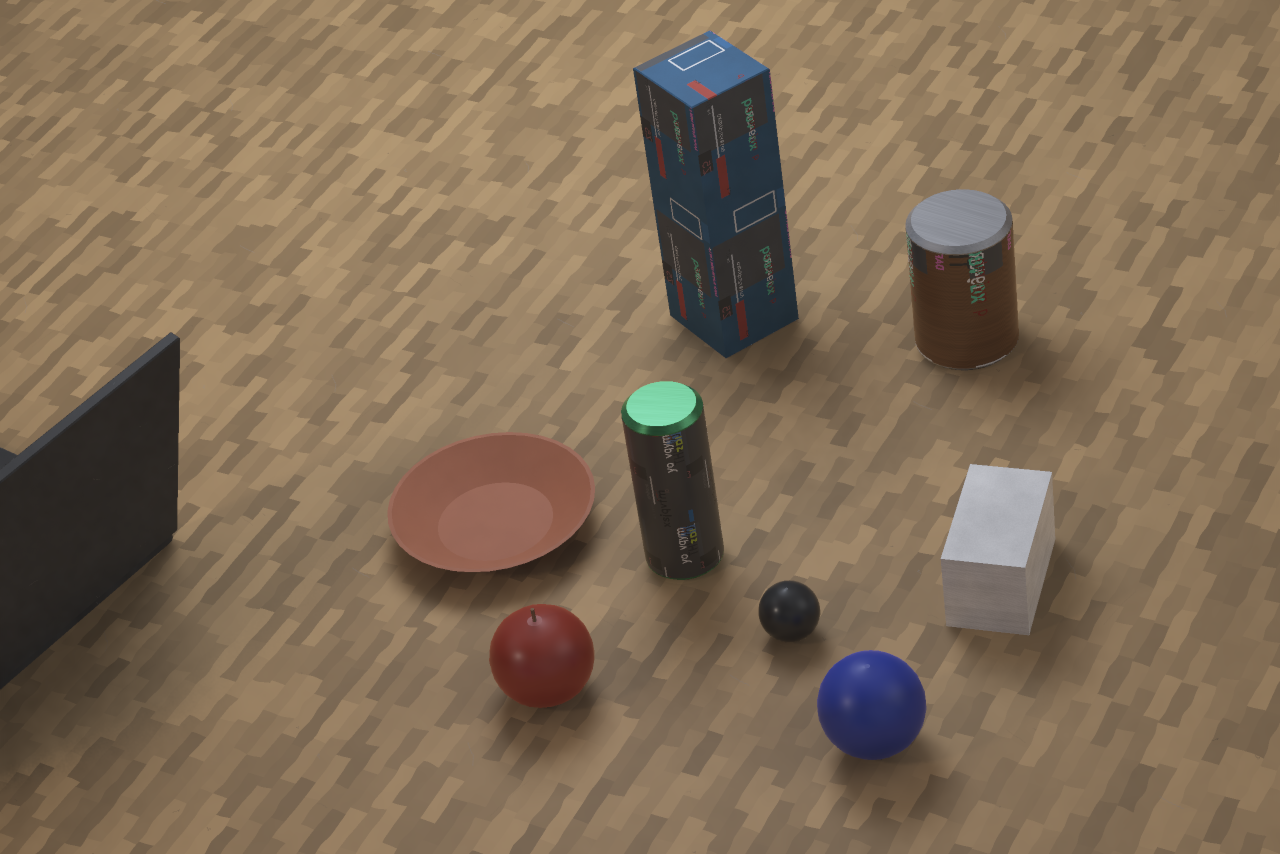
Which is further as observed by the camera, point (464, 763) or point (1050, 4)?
point (1050, 4)

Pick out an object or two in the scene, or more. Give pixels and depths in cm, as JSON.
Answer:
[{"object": "can", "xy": [673, 479], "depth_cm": 190.0}, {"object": "block", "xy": [998, 549], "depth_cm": 186.0}]

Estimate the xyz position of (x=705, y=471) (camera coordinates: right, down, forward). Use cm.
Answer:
(4.2, 2.9, 191.3)

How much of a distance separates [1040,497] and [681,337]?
369 mm

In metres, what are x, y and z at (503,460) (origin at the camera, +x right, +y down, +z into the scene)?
(-0.095, 0.023, 2.061)

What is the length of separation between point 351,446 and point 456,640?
8.96 inches

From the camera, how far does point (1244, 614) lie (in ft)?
6.140

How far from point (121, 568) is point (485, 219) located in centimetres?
45.5

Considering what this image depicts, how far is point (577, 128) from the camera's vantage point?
2.389m

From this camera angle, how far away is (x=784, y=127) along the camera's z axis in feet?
7.719

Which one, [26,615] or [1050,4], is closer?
[26,615]

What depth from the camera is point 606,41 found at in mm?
2484

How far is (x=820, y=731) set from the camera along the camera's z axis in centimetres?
184.0

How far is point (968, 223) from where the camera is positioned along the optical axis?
80.32 inches

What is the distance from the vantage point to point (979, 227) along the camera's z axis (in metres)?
2.035

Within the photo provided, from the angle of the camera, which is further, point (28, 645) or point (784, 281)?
point (784, 281)

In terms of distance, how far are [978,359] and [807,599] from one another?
11.23 inches

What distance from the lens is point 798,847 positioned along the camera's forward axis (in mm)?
1769
